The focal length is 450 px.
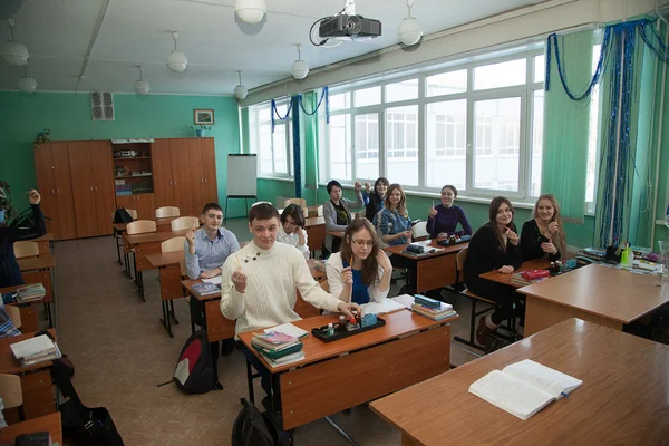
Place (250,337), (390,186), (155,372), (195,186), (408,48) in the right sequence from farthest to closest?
(195,186) > (408,48) > (390,186) > (155,372) > (250,337)

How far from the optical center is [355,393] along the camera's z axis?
2551 mm

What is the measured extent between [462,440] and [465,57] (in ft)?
18.3

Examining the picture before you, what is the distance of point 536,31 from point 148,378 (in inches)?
209

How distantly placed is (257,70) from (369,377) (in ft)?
24.9

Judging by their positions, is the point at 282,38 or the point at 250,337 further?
the point at 282,38

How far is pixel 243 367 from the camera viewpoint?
12.4 feet

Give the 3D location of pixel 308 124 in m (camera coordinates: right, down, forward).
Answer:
(-0.55, -2.08, 9.42)

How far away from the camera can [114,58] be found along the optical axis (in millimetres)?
7230

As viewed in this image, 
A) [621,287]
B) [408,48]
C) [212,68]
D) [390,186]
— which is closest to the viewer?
[621,287]

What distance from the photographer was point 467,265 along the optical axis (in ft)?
13.0

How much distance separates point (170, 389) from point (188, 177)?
8.27m

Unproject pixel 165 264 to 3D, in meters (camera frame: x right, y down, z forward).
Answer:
(-1.64, 0.40, 4.33)

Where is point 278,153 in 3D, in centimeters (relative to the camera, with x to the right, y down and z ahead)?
(-146, -181, 1162)

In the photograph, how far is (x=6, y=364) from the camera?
8.04 ft

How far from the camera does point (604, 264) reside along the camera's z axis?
3.82 metres

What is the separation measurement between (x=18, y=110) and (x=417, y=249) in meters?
9.79

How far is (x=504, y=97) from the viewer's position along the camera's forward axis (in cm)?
592

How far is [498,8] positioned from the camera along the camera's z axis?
205 inches

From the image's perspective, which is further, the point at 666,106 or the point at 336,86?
the point at 336,86

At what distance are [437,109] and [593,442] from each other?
6.07 metres

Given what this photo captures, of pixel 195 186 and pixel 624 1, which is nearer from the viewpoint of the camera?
pixel 624 1

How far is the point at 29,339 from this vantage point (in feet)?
8.68
